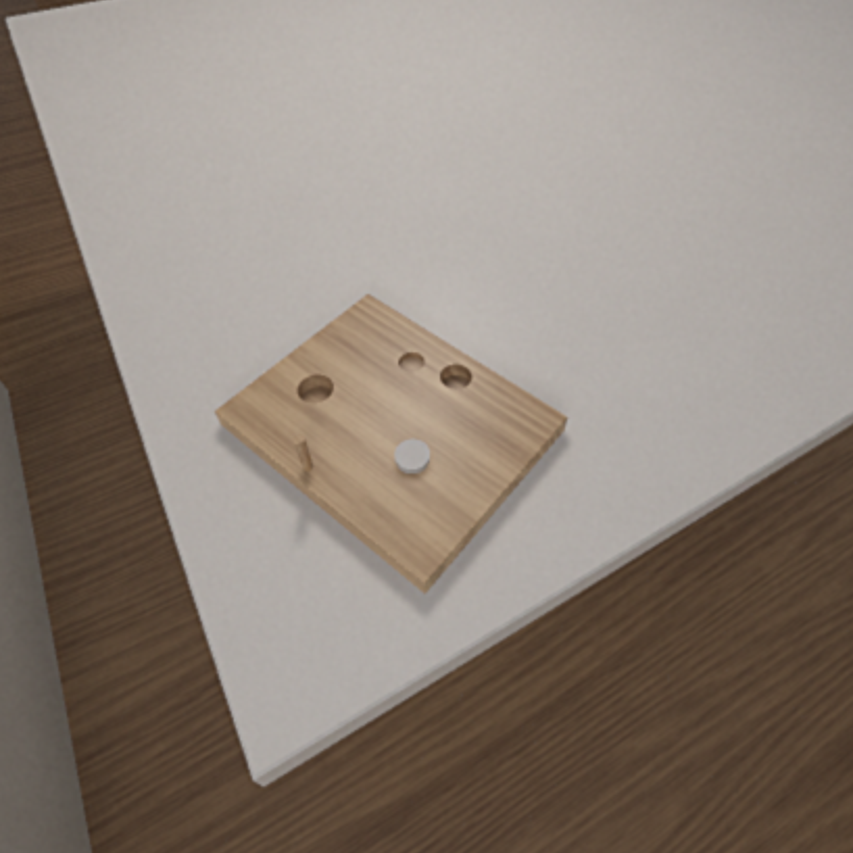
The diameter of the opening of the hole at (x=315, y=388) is 2.8 centimetres.
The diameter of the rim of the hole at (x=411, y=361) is 2.1 centimetres.
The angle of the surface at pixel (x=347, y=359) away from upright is 90 deg.
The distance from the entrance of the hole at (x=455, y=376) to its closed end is 1.4 centimetres.
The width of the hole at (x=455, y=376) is 2.6 centimetres.
